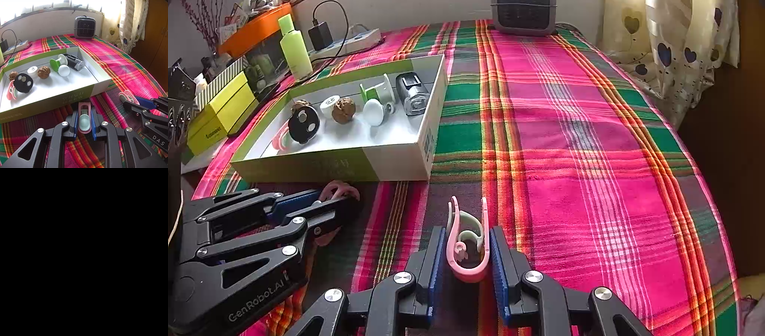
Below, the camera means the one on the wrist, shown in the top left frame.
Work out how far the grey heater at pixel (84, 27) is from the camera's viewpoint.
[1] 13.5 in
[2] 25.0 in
1

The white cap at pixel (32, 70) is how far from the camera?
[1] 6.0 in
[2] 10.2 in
1

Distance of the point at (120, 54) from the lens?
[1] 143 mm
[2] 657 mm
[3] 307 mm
3

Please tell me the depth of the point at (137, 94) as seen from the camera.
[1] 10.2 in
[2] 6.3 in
2

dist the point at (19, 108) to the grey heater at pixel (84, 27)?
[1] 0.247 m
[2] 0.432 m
2

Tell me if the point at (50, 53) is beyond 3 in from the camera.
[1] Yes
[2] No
1

